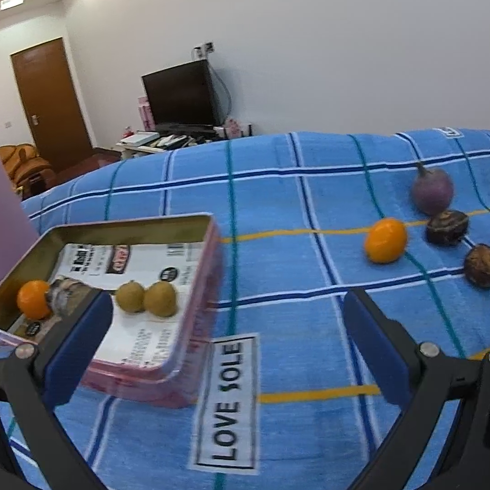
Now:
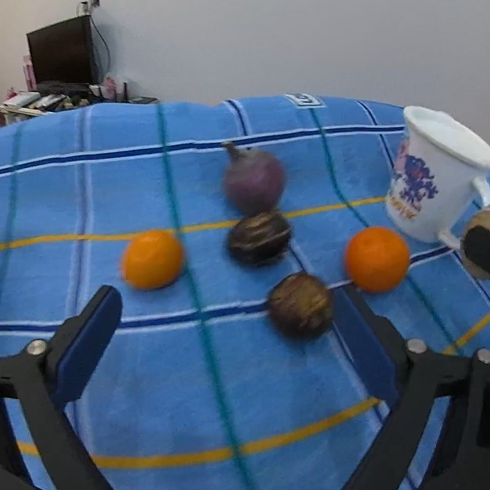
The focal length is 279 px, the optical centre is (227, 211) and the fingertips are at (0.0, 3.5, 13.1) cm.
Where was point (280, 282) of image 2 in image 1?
[469, 252]
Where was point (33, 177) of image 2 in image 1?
[254, 185]
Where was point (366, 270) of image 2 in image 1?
out of view
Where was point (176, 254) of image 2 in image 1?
[403, 237]
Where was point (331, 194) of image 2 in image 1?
[477, 203]
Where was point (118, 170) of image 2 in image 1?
[331, 183]
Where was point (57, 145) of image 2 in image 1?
[274, 161]
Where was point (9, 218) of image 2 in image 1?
[232, 217]
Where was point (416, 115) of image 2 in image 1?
out of view
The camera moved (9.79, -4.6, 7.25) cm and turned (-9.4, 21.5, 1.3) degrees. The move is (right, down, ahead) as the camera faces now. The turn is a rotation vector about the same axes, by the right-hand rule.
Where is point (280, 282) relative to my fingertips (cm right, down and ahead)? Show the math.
In image 1: (469, 252)
Lens distortion: too large to triangulate
Depth ≈ 15.8 cm
Right of the camera ≈ 3.1 cm
Down from the camera ≈ 4.2 cm
From the fingertips = (right, down, depth) − fingertips = (3.1, 4.2, 15.8) − (0.0, 3.5, 13.1) = (3.1, 0.7, 2.7) cm
Is that point where the fingertips would close? no
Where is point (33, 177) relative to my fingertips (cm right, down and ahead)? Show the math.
In image 1: (254, 185)
Lens distortion: too large to triangulate
Depth ≈ 21.7 cm
Right of the camera ≈ -18.3 cm
Down from the camera ≈ -3.2 cm
From the fingertips = (right, down, depth) − fingertips = (-18.3, -3.2, 21.7) − (0.0, 3.5, 13.1) = (-18.3, -6.7, 8.6) cm
Is that point where the fingertips would close? no
